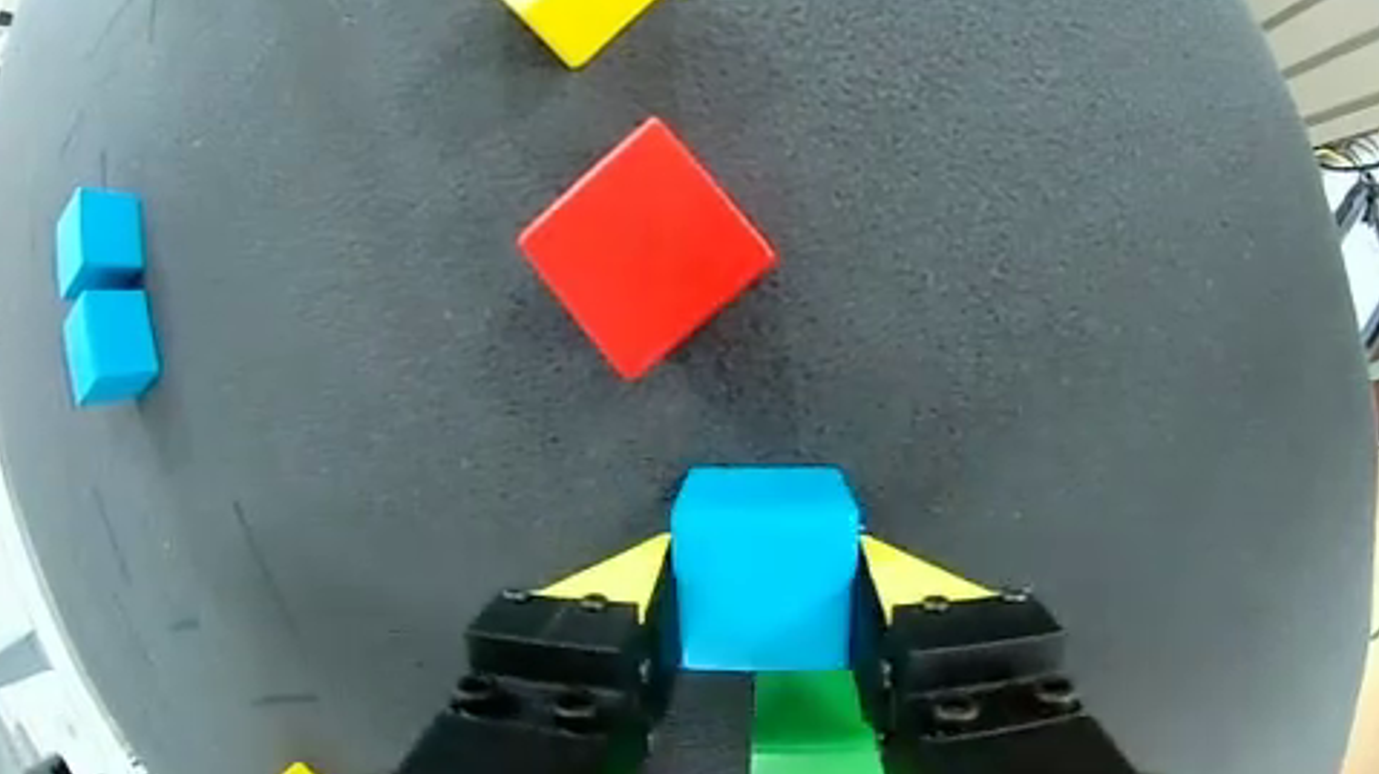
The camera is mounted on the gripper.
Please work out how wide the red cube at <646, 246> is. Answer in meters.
0.030 m
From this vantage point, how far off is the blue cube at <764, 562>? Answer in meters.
0.095 m
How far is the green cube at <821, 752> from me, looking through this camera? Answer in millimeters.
90 mm
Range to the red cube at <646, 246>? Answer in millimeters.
90 mm
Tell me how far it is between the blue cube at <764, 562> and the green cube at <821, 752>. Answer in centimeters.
4.1 cm
